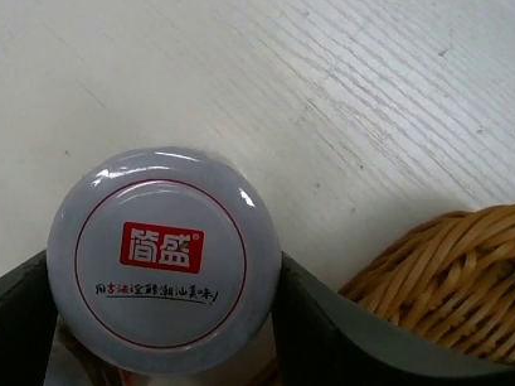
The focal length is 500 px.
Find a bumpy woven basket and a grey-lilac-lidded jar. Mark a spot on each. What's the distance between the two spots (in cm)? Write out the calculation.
Bumpy woven basket: at (490, 281), depth ≈ 19.4 cm
Grey-lilac-lidded jar: at (165, 252), depth ≈ 12.7 cm
Gap in the image plane ≈ 12.8 cm
Depth gap = 19.4 − 12.7 = 6.7 cm
Distance = √(gap in the image plane² + depth gap²) = √(12.8² + 6.7²) = 14.4 cm
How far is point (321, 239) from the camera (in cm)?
21.4
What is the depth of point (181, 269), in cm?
12.7
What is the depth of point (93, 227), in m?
0.13
